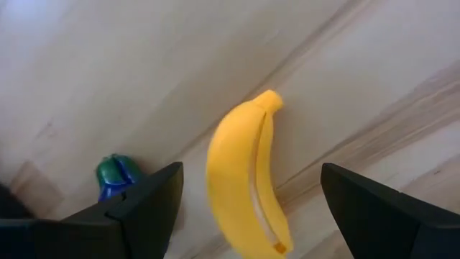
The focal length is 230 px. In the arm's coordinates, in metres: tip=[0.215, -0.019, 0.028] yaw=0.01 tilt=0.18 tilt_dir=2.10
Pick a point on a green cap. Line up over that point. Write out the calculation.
Green cap: at (116, 175)
Going straight down, the gripper lands at: (253, 172)
Offset right in the image ≈ -0.077 m
Offset up in the image ≈ -0.009 m
Image right, in the arm's axes = (cos(yaw), sin(yaw)) = (cos(0.01), sin(0.01)) = (1.000, 0.010)
Image up, in the arm's axes = (-sin(yaw), cos(yaw)) = (-0.010, 1.000)
Move = offset right × image right + offset up × image up = -0.077 × (1.000, 0.010) + (-0.009) × (-0.010, 1.000) = (-0.077, -0.010) m
Target = tip + move = (0.215, -0.019) + (-0.077, -0.010) = (0.138, -0.029) m
Length of the move = √((-0.077)² + (-0.010)²) = 0.078 m
Already lined up (within 0.02 m)? 0.078 ≥ 0.02, so no
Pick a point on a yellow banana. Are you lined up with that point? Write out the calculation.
Yellow banana: at (246, 188)
Going straight down, the gripper lands at: (253, 172)
Offset right in the image ≈ -0.002 m
Offset up in the image ≈ -0.006 m
Image right, in the arm's axes = (cos(yaw), sin(yaw)) = (cos(0.01), sin(0.01)) = (1.000, 0.010)
Image up, in the arm's axes = (-sin(yaw), cos(yaw)) = (-0.010, 1.000)
Move = offset right × image right + offset up × image up = -0.002 × (1.000, 0.010) + (-0.006) × (-0.010, 1.000) = (-0.002, -0.006) m
Target = tip + move = (0.215, -0.019) + (-0.002, -0.006) = (0.213, -0.025) m
Length of the move = √((-0.002)² + (-0.006)²) = 0.006 m
Lined up (within 0.02 m)? 0.006 < 0.02, so yes
